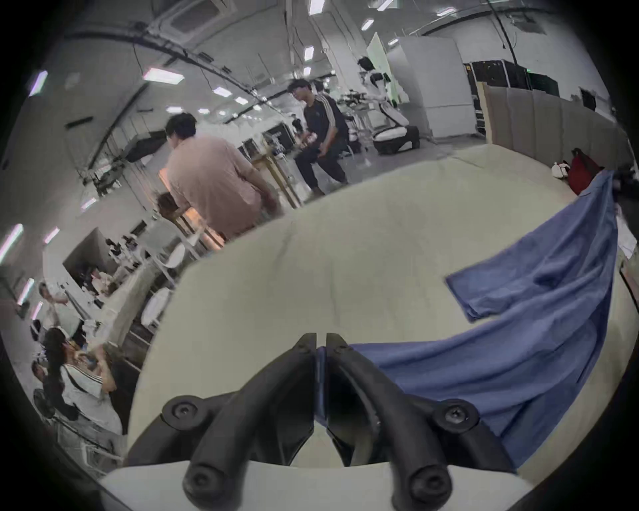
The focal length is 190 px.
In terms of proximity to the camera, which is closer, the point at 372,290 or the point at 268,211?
the point at 372,290

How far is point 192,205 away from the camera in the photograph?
1.074 metres

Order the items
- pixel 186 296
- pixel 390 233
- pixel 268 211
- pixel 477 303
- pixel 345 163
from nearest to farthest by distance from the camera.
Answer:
pixel 477 303
pixel 390 233
pixel 186 296
pixel 268 211
pixel 345 163

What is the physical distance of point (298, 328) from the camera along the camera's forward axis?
384 millimetres

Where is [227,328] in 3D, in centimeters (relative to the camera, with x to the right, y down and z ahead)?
(-25.6, 20.0, 46.3)

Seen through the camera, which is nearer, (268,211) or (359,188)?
(359,188)

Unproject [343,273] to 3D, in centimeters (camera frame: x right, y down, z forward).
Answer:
(5.6, 4.3, 44.7)

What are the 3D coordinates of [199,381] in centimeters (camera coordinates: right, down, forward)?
(-31.2, 32.4, 35.5)

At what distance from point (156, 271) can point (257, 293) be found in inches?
66.20

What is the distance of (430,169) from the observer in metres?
0.673

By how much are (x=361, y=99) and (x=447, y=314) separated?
2816 millimetres

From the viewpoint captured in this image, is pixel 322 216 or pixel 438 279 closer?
pixel 438 279

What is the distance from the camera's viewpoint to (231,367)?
36.3 centimetres

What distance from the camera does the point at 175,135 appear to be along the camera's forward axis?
33.91 inches

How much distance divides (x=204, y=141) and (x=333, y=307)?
127.0 centimetres

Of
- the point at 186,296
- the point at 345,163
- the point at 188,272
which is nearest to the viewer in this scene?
the point at 186,296

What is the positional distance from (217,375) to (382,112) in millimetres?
3189

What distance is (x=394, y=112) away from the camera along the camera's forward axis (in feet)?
6.915

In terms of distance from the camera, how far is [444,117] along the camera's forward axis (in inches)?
77.78

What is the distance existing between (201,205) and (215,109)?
24.570ft

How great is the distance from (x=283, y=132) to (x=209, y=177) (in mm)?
6784

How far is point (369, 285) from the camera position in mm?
393

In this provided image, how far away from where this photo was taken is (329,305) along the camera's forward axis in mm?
397
